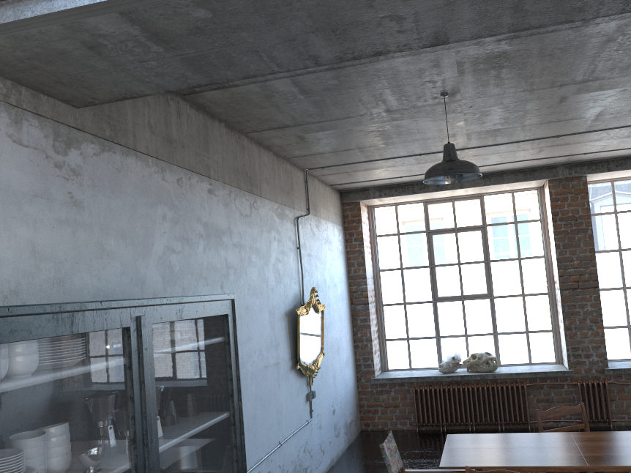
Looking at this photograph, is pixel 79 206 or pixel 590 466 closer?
pixel 79 206

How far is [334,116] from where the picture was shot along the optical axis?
20.0 ft

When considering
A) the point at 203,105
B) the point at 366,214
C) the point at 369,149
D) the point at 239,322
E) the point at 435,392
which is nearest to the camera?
the point at 203,105

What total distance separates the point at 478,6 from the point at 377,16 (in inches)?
17.0

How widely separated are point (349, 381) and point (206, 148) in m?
5.56

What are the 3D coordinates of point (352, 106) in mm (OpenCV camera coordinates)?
(331, -1166, 5841)

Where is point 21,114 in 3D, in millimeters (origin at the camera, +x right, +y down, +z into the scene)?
(-1486, -616, 3262)

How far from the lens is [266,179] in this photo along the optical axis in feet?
22.9

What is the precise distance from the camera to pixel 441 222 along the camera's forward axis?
11.1 meters

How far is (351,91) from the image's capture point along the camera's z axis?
17.7 feet

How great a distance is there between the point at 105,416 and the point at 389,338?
28.8ft

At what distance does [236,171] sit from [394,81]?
1.78m

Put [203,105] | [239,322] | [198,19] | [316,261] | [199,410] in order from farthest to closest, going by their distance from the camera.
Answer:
[316,261] → [239,322] → [203,105] → [199,410] → [198,19]

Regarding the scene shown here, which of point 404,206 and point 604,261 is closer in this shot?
point 604,261

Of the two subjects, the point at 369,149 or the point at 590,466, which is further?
the point at 369,149

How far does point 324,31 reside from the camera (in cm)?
293

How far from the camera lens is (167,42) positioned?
2.91m

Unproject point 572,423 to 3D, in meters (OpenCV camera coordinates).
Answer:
(3.80, 2.77, 9.66)

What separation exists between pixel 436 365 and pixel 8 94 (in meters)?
9.03

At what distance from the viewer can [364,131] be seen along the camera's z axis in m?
6.80

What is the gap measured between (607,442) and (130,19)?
15.5 feet

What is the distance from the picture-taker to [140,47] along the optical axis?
9.64ft

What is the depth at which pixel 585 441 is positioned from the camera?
17.4 feet
